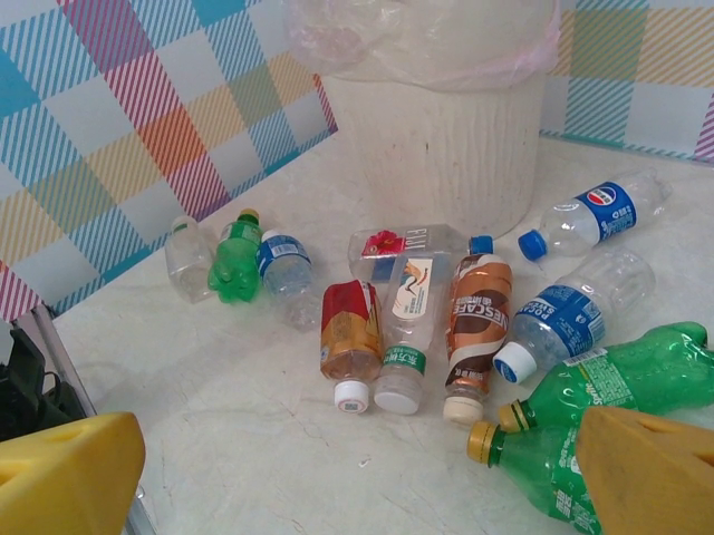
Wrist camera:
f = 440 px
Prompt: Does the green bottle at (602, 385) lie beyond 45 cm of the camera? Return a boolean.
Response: false

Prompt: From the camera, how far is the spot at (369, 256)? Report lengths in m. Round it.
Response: 0.50 m

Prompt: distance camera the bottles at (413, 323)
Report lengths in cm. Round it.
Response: 40 cm

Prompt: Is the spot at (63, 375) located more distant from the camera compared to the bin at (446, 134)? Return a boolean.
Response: true

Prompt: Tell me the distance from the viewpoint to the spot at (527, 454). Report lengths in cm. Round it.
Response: 30 cm

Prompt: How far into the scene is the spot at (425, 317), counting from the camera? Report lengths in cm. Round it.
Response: 40 cm

